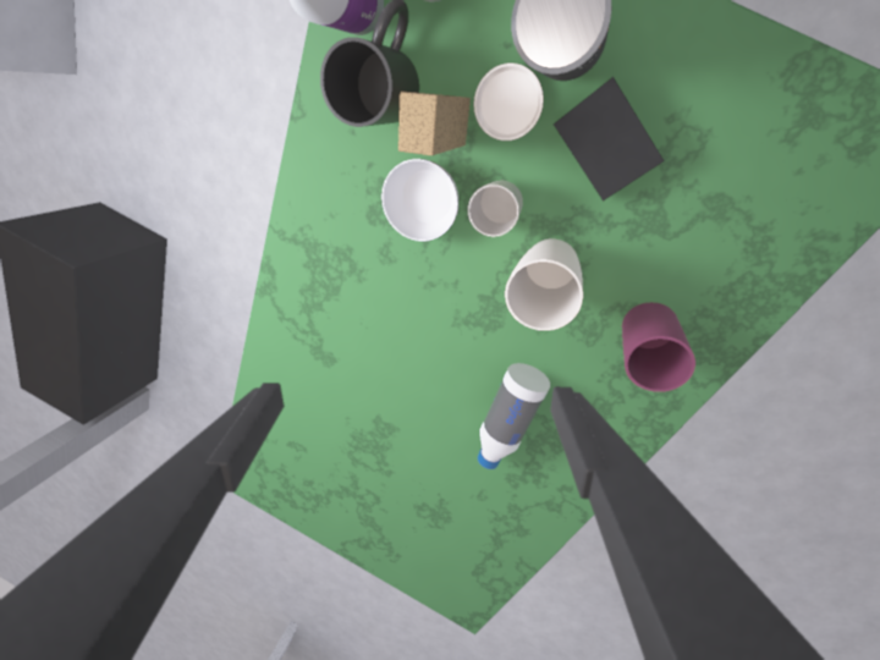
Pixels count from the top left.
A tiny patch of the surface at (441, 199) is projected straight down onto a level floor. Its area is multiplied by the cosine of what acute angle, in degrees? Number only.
0

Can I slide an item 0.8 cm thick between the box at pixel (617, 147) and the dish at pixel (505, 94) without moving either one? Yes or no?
yes

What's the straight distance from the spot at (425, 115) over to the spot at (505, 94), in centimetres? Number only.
12.0

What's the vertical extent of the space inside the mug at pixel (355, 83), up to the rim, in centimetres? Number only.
7.1

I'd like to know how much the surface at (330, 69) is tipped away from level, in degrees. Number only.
89

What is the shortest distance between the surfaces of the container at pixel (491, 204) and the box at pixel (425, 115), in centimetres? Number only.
4.5

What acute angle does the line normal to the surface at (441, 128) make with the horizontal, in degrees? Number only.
0

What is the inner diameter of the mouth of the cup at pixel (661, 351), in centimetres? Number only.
5.5

